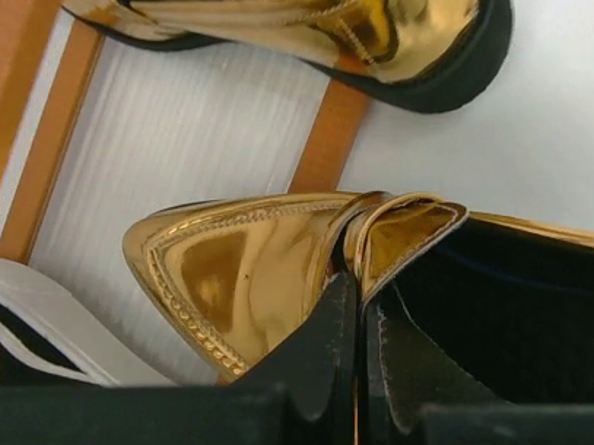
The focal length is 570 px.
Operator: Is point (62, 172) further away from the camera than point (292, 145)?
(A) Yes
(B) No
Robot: A
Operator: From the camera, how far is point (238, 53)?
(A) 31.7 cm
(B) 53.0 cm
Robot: A
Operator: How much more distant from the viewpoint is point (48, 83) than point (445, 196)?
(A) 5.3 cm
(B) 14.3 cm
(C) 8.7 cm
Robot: C
